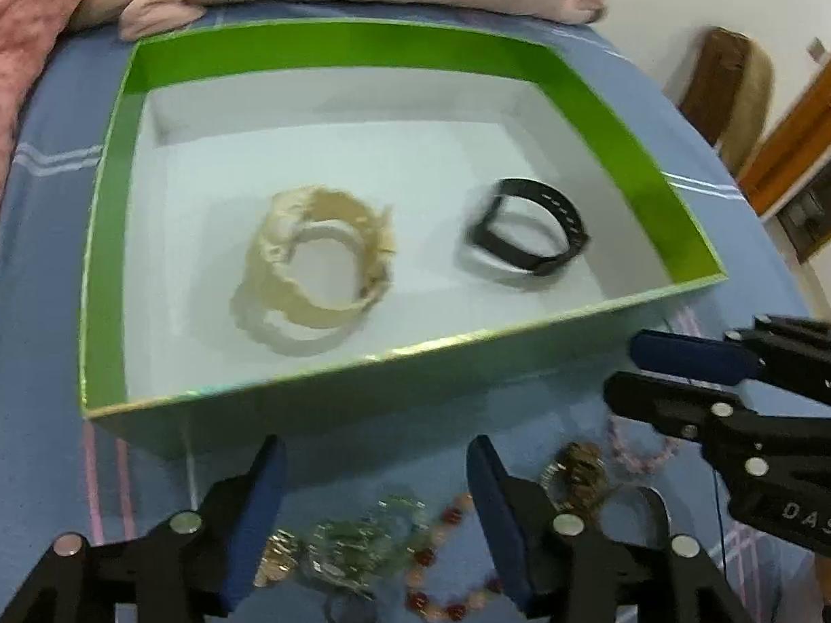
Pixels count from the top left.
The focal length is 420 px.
Question: To pick up the cream plastic watch, how wide is it across?
Answer: 60 millimeters

Question: Please report the distance between the lens and the cream plastic watch.
Answer: 163 millimeters

